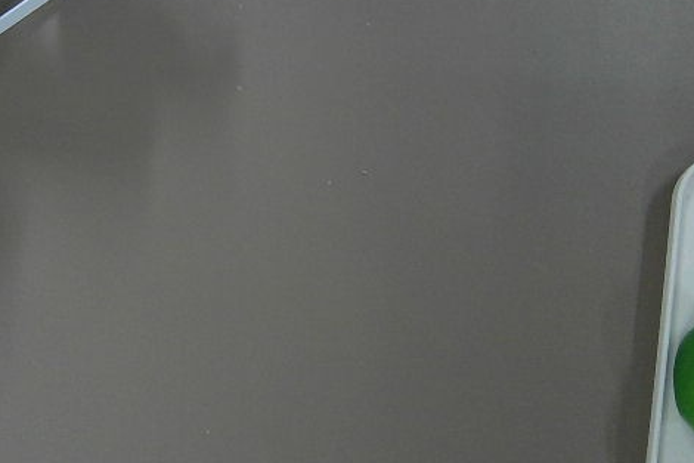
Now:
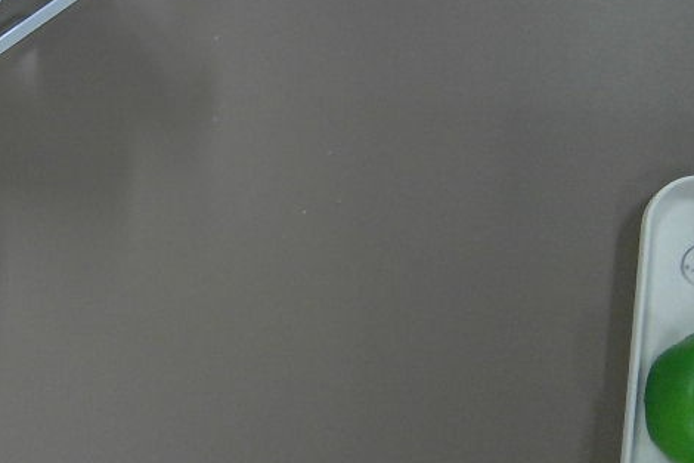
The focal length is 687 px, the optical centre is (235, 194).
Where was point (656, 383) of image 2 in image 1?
[685, 359]
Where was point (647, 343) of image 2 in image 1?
[676, 319]
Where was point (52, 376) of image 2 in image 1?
[71, 343]
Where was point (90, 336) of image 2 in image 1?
[110, 304]
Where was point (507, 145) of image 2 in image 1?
[535, 117]
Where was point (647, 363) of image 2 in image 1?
[676, 338]
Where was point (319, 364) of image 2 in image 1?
[341, 336]
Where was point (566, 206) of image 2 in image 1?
[595, 180]
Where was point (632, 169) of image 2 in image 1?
[663, 143]
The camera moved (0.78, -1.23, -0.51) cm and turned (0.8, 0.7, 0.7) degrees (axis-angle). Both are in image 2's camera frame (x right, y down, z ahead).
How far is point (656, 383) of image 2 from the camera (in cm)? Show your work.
Match in image 1: (685, 359)
Lens distortion: small
Without the rotation = (685, 359) rotated by (-0.8, -0.7, -0.7) degrees = (677, 362)
Shift in x = 677 - 656 = 21 px
Pixels from centre = 677 - 235 = 442 px
Depth = (focal length · move right - pixels from centre · move ahead) / shift = (687 · 0.78 - 442 · (-0.51)) / 21 = (535.86 - (-225.42)) / 21 = 761.28 / 21 = 36.3 cm
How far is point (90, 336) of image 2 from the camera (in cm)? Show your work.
Match in image 1: (110, 304)
Lens distortion: small
Without the rotation = (110, 304) rotated by (-0.8, -0.7, -0.7) degrees = (102, 316)
Shift in y = 316 - 336 = -20 px
Pixels from centre = 316 - 194 = 122 px
Depth = (focal length · move down - pixels from centre · move ahead) / shift = (687 · (-1.23) - 122 · (-0.51)) / (-20) = (-845.01 - (-62.22)) / (-20) = -782.79 / (-20) = 39.1 cm
